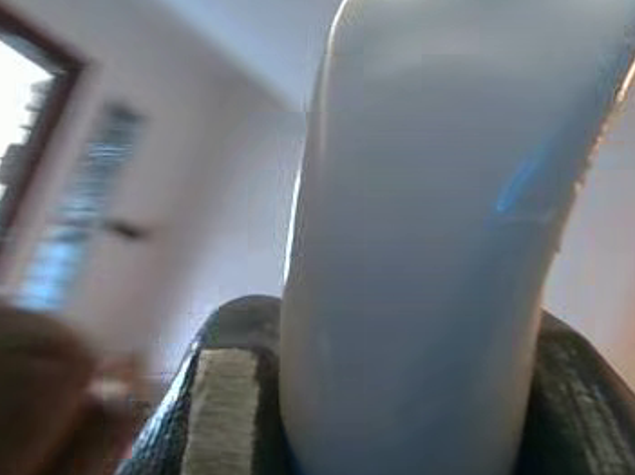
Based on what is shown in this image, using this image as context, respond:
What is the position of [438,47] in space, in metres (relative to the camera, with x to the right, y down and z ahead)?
(0.011, -0.017, 0.068)

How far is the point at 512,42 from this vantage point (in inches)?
2.68

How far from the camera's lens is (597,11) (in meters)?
0.070

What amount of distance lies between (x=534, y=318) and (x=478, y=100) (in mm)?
20

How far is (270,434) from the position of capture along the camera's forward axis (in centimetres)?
5.9

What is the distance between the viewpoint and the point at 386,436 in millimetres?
60

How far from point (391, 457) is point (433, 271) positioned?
0.016 meters

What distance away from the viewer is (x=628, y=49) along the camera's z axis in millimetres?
70

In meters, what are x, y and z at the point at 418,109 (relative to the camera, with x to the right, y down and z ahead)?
(0.009, -0.011, 0.067)

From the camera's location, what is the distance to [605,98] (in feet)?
0.226

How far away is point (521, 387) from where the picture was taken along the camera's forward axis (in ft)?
0.204

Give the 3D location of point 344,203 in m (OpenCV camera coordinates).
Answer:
(0.002, -0.003, 0.063)

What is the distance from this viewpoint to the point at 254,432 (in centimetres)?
5.8

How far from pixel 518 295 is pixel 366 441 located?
0.017m

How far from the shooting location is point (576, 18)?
69 millimetres
